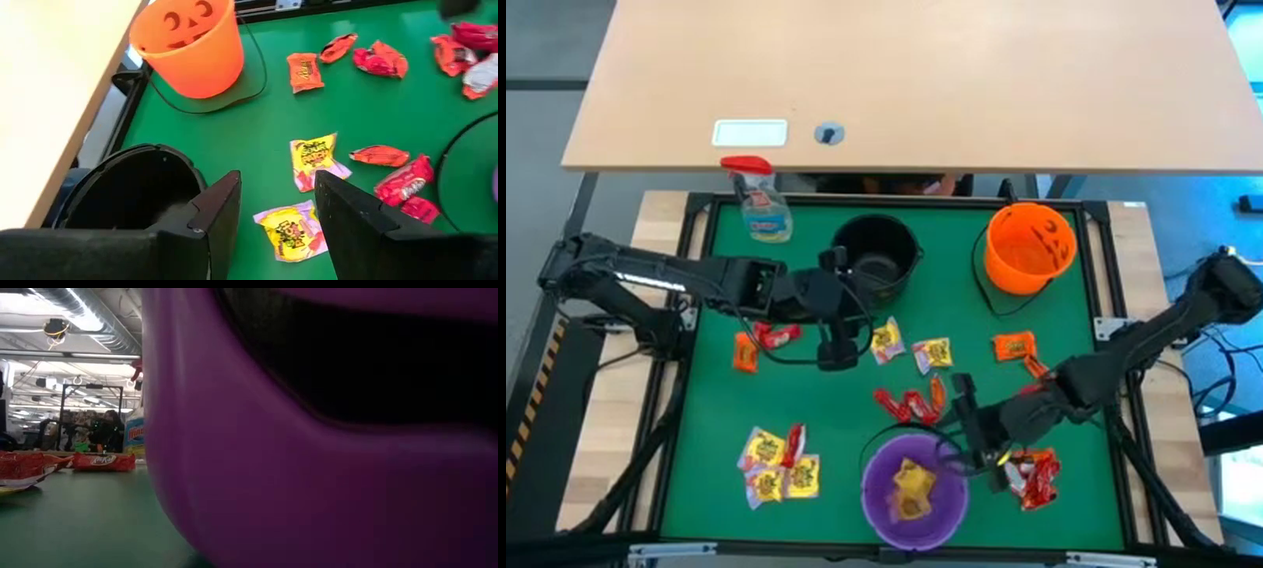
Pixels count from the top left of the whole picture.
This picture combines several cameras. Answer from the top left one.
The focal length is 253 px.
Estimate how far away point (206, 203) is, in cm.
7.6
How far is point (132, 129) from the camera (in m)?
0.49
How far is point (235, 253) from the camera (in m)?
0.33
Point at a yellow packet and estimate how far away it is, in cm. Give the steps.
Location: (288, 228)
Edge pixels: (282, 207), (299, 261)
Span in pixels = sqrt((299 - 282)^2 + (261 - 207)^2) = 57 px
Physical span ≈ 6.6 cm
Depth = focal length * physical span / span in pixels = 253 * 6.6 / 57 = 29.3 cm
